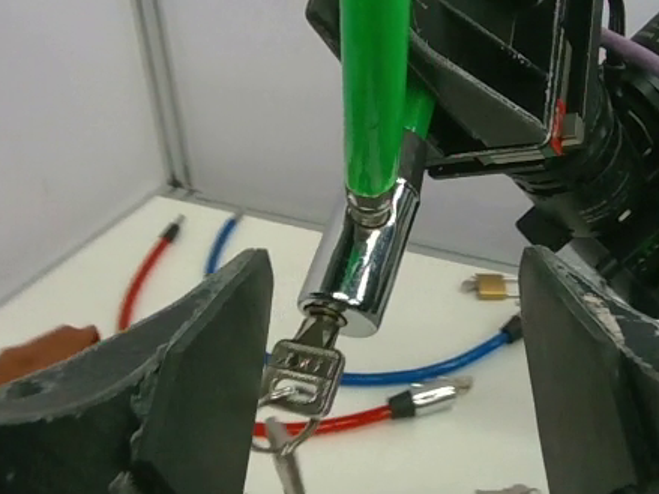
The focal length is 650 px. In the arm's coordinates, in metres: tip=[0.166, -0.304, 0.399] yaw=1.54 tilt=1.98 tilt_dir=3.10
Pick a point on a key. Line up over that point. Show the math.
Key: at (306, 377)
Spot straight below the gripper: (396, 260)
Error right in the image ≈ -0.020 m
Error up in the image ≈ -0.017 m
Image right, in the arm's axes = (cos(yaw), sin(yaw)) = (cos(1.54), sin(1.54)) = (0.031, 1.000)
Image up, in the arm's axes = (-sin(yaw), cos(yaw)) = (-1.000, 0.031)
Move = error right × image right + error up × image up = -0.020 × (0.031, 1.000) + (-0.017) × (-1.000, 0.031) = (0.016, -0.021) m
Goal = tip + move = (0.166, -0.304) + (0.016, -0.021) = (0.182, -0.325) m
Length of the move = √(0.016² + (-0.021)²) = 0.026 m
Lined up already (within 0.02 m)? 0.026 ≥ 0.02, so no
